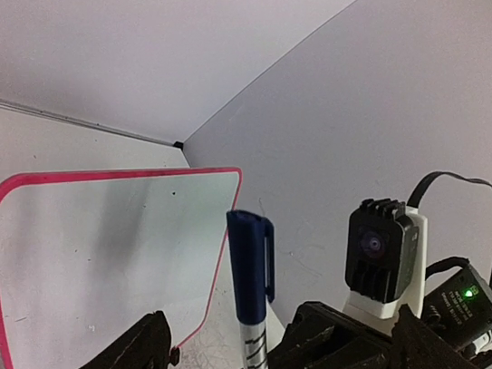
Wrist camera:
From the camera's view, is it false that the pink strip at (21, 179) is to the left of the gripper?
=> no
After turning this image a quarter turn clockwise, is the marker at (250, 231) below or above the pink strip at (21, 179)?
=> below
